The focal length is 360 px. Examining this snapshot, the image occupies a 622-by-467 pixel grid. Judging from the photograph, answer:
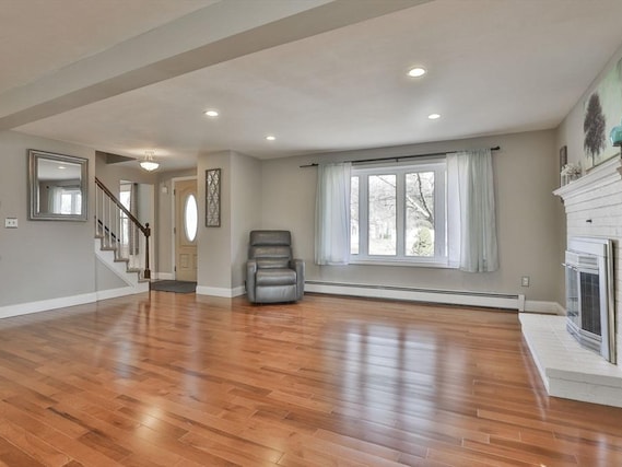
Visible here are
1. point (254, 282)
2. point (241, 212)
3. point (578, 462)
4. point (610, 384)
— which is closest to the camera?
point (578, 462)

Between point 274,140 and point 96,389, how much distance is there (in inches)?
152

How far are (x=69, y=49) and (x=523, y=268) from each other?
17.9 feet

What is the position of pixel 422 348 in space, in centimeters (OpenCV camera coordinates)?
(102, 106, 332)

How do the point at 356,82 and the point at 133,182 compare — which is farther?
the point at 133,182

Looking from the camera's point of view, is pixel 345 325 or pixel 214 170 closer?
pixel 345 325

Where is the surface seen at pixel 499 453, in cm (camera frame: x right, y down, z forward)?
(91, 107, 176)

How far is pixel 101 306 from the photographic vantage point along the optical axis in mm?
4993

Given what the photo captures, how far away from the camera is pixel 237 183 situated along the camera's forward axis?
600 centimetres

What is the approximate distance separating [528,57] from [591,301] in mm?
1889

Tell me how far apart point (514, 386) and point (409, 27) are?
2509mm

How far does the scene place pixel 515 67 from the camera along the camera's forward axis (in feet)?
9.49

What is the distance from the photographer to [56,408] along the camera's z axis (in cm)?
211

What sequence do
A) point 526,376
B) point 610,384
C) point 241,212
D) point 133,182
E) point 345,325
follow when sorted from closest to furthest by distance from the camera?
point 610,384, point 526,376, point 345,325, point 241,212, point 133,182

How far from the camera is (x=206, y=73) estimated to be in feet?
9.42

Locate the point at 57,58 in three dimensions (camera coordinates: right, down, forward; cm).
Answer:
(-189, -131, 258)

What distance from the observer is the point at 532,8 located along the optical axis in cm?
210

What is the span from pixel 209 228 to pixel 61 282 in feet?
7.44

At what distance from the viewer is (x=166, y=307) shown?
4981mm

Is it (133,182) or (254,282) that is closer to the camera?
(254,282)

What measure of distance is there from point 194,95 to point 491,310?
456 cm

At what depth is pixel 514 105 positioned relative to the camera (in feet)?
12.5

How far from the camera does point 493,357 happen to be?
312cm
